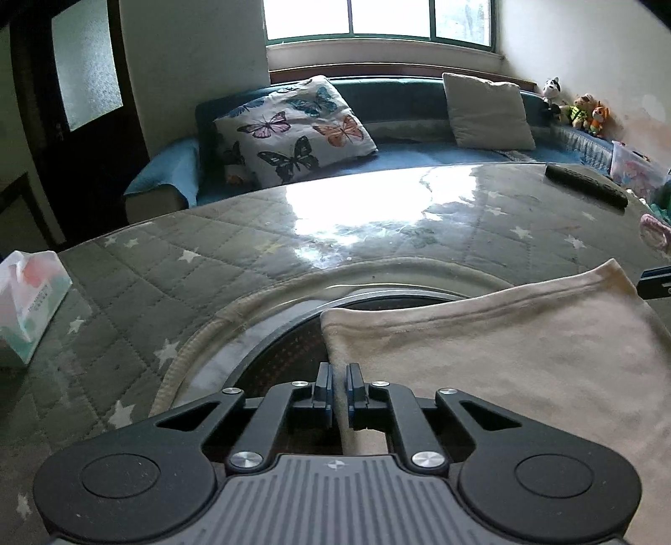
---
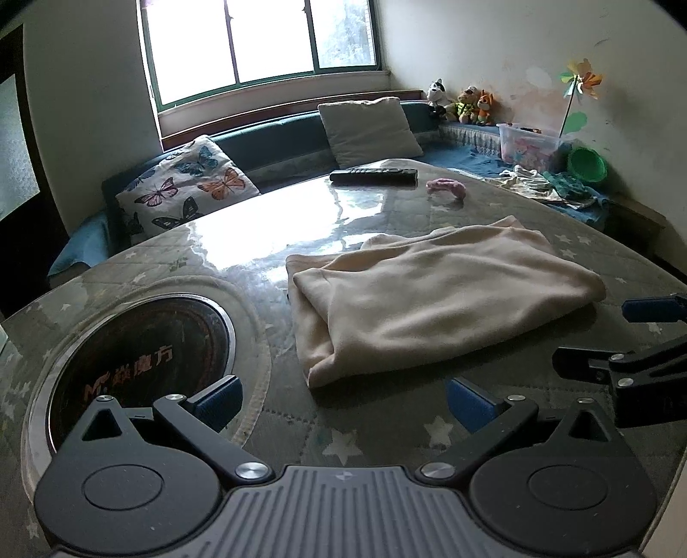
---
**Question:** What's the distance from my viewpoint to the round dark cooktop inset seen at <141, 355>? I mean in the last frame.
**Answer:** 10.5 inches

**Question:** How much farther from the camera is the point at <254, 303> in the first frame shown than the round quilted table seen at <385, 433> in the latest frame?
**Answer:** 2.2 inches

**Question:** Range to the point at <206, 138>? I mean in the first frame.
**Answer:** 49.0 inches

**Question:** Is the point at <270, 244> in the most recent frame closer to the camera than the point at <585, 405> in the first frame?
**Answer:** No

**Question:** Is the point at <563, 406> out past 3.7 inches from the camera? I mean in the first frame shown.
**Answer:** Yes

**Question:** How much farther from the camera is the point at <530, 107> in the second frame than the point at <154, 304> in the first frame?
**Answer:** 48.0 inches

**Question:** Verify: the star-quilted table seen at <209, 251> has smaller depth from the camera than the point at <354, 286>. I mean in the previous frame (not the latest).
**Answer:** No

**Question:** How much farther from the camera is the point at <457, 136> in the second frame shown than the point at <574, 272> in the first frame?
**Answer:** 65.4 inches

